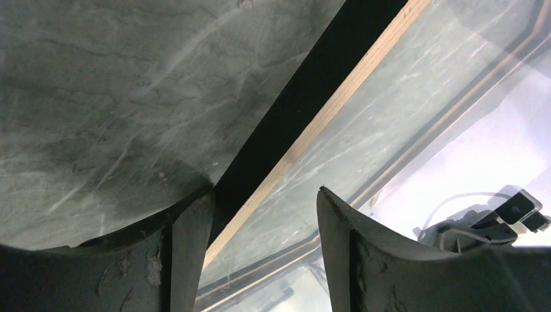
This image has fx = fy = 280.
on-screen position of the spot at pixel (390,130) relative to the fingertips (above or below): above
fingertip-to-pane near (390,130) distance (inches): 7.4
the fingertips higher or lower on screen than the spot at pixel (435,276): higher
